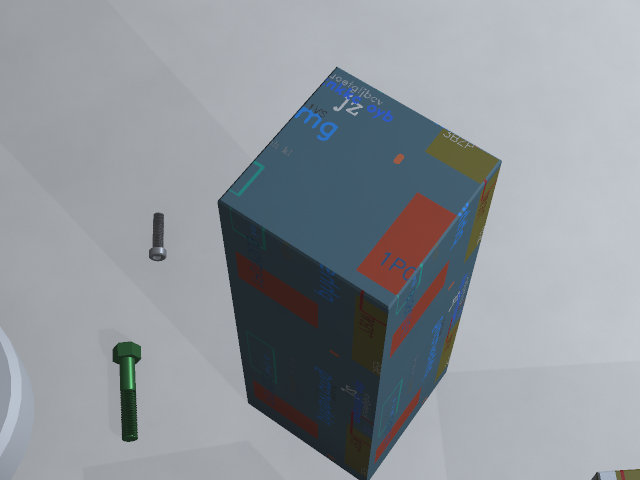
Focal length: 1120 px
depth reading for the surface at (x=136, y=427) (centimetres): 54.7
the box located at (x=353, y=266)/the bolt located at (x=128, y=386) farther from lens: bolt
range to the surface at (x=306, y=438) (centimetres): 54.2
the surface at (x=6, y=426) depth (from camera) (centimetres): 51.9
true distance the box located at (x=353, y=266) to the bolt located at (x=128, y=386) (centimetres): 21.8
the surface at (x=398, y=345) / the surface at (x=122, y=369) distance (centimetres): 19.3
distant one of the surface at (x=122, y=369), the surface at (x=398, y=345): surface at (x=122, y=369)
